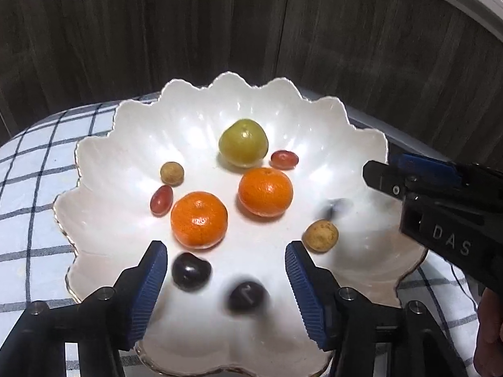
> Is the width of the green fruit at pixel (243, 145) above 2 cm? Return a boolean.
true
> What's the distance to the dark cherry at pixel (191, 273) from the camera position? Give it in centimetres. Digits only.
15.8
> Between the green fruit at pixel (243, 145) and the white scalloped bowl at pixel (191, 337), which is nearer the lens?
white scalloped bowl
